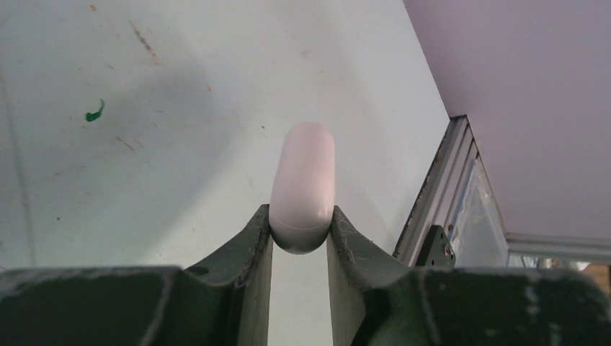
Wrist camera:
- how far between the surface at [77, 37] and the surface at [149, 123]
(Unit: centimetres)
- That's roughly 4.8 centimetres.
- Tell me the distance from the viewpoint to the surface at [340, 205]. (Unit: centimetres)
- About 26.6 centimetres from the camera.
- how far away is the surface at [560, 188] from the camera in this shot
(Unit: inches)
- About 19.6 inches.
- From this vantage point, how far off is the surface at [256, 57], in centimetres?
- It's about 21.5 centimetres away.
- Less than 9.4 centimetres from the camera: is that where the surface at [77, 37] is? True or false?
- false
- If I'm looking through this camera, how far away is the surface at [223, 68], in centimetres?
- The surface at [223, 68] sits about 19.6 centimetres away.
